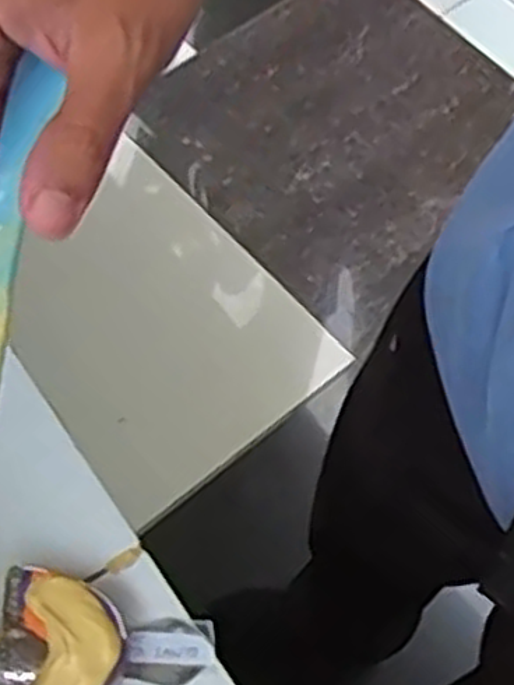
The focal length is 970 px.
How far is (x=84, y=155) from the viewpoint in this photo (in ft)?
0.91

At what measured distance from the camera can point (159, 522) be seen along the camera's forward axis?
4.222 ft

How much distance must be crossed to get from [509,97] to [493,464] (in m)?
1.32

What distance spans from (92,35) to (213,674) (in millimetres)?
256

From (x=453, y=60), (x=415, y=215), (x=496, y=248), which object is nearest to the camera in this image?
(x=496, y=248)

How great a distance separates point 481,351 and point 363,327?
1.01 m

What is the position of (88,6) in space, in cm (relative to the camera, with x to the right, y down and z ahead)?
(-4.7, -9.3, 28.0)

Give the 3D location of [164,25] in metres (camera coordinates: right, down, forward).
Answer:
(-0.027, -0.089, 0.286)

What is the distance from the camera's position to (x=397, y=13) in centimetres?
181.1

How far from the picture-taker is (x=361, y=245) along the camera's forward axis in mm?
1546

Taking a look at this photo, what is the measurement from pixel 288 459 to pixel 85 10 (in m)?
1.12

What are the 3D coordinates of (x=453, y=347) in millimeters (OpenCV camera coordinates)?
(105, 4, 523)

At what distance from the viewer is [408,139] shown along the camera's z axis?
1644 mm

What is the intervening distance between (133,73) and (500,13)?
1.70 metres

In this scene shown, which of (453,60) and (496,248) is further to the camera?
(453,60)

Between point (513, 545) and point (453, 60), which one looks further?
point (453, 60)

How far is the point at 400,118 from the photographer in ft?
5.46

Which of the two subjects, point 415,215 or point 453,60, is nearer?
point 415,215

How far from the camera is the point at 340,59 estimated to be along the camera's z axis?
67.99 inches

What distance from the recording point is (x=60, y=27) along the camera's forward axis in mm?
283

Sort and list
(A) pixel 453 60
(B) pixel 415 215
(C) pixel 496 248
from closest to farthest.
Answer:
(C) pixel 496 248, (B) pixel 415 215, (A) pixel 453 60

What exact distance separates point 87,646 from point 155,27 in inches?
9.20

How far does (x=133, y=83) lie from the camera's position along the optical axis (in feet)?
0.92
